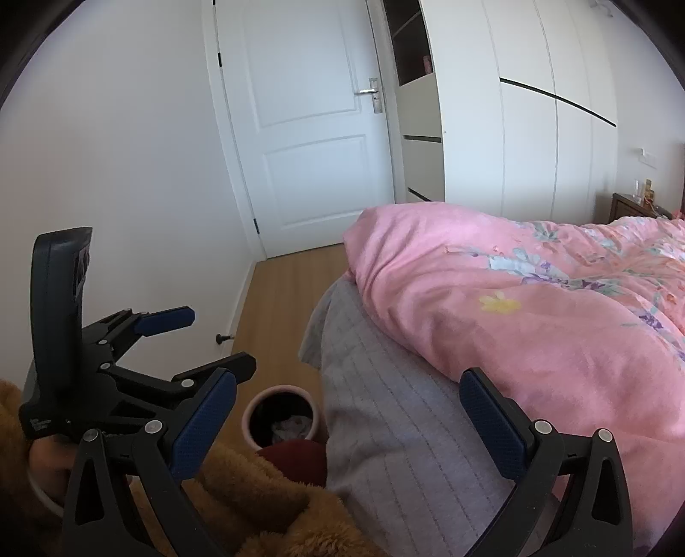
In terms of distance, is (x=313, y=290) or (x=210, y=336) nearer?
(x=210, y=336)

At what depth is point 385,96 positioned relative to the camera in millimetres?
1228

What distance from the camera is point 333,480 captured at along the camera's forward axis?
7.36 inches

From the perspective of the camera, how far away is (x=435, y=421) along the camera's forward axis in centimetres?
14.9

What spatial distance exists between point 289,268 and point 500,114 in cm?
146.1

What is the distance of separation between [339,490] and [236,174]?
1.652 meters

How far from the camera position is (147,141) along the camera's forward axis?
1.908ft

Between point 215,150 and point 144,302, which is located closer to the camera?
point 144,302

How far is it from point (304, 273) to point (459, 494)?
58.02 inches

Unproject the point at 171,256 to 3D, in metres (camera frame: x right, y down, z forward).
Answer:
(-0.600, -0.129, 0.754)

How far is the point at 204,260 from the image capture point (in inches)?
39.38

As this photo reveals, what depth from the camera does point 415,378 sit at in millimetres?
184

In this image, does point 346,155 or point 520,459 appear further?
point 346,155

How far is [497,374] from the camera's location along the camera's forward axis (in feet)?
0.394

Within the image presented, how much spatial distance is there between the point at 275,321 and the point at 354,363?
100.5 centimetres

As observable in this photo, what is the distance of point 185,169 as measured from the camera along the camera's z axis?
34.10 inches

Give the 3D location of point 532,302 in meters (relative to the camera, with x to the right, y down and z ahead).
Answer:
(0.136, 0.006, 0.158)
